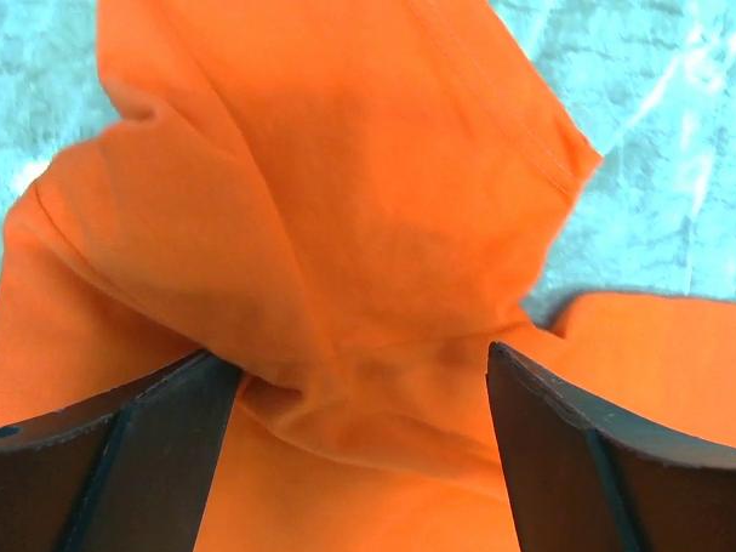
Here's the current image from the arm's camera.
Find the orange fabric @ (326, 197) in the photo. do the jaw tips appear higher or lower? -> lower
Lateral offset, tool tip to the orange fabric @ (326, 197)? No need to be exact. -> 0.01 metres to the left
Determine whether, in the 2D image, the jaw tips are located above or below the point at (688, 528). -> above
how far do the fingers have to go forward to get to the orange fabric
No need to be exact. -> 0.04 metres
